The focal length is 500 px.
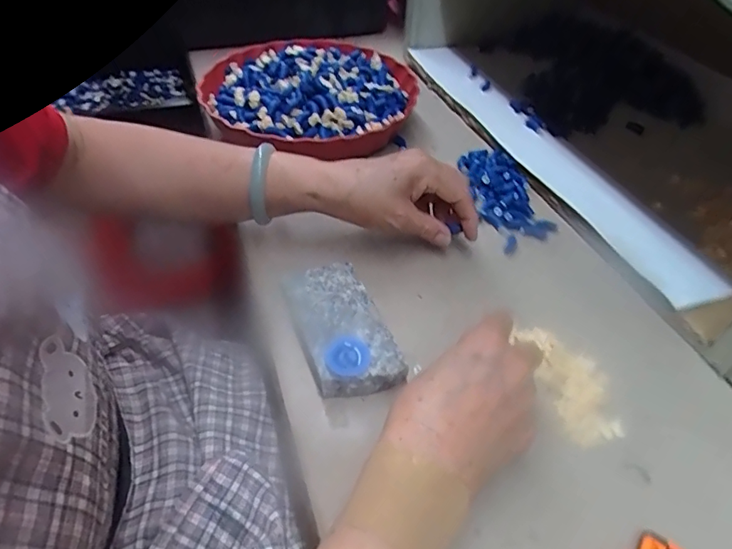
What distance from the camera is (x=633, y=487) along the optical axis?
0.315 meters

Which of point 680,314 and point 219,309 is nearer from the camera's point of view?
point 680,314

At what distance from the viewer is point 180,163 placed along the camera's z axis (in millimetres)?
401

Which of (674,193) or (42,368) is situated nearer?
(42,368)

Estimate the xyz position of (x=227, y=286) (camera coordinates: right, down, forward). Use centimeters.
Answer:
(-12.6, 1.1, 45.5)

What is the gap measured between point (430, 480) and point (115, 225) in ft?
1.171

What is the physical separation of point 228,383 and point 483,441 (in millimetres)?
238

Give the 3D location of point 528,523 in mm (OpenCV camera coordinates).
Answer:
(96, 147, 294)

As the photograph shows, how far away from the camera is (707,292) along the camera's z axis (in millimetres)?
419

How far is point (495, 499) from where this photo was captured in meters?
0.301

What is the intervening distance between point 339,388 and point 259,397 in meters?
0.106

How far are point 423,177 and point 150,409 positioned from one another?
27.3 cm

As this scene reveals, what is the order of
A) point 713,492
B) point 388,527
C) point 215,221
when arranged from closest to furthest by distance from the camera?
point 388,527
point 713,492
point 215,221

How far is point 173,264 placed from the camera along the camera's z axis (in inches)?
17.96

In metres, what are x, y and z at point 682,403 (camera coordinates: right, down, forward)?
(0.223, 0.091, 0.351)

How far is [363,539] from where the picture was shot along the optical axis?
8.94 inches

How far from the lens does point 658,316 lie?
40.8 centimetres

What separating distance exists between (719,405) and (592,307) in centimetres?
11.2

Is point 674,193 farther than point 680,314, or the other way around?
point 674,193

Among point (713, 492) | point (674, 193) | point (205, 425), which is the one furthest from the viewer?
point (674, 193)

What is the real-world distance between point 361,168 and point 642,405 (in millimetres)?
269

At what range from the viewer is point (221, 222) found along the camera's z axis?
0.447 m

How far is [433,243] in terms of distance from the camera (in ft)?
1.479
